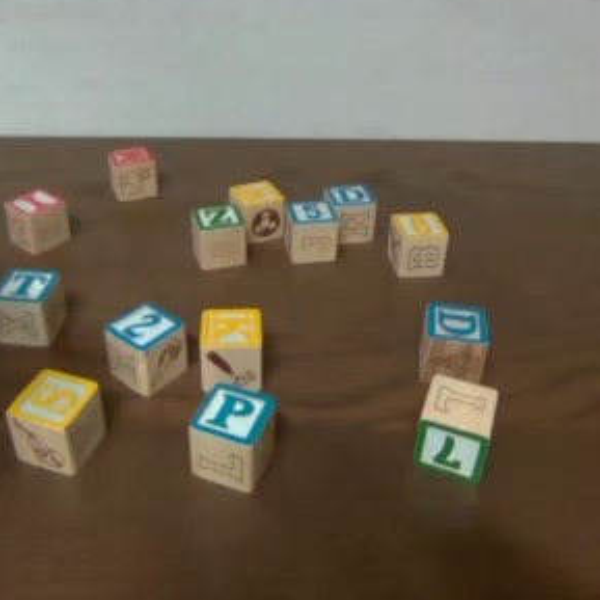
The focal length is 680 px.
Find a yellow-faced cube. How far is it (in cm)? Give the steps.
Location: (416, 241)
Opposite edges: (418, 212), (418, 275)
Apparent span = 275 − 212 = 63 px
True span ≈ 4.0 cm
Depth = focal length × true span / apparent span = 680 × 4.0 / 63 = 43.2 cm
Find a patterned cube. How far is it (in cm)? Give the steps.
Location: (144, 335)
Opposite edges: (110, 371), (182, 328)
Apparent span = √((182 − 110)² + (371 − 328)²) = 84 px
True span ≈ 4.4 cm
Depth = focal length × true span / apparent span = 680 × 4.4 / 84 = 35.6 cm
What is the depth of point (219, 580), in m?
0.26
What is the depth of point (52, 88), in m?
0.60
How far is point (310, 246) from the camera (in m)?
0.44
